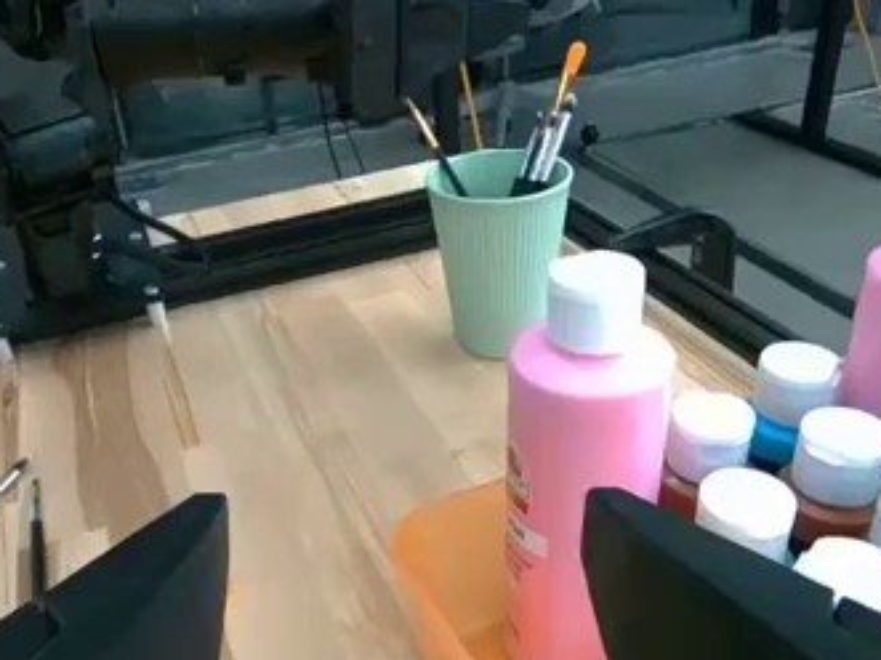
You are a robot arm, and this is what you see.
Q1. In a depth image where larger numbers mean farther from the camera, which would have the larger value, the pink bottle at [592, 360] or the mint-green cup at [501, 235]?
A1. the mint-green cup

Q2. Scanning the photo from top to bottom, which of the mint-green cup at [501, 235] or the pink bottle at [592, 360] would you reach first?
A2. the mint-green cup

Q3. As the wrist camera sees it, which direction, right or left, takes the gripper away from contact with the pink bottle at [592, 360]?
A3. left

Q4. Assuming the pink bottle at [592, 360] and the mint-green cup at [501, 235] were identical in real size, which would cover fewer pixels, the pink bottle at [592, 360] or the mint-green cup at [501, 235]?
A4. the mint-green cup

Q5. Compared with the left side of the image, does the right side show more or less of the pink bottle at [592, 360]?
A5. more

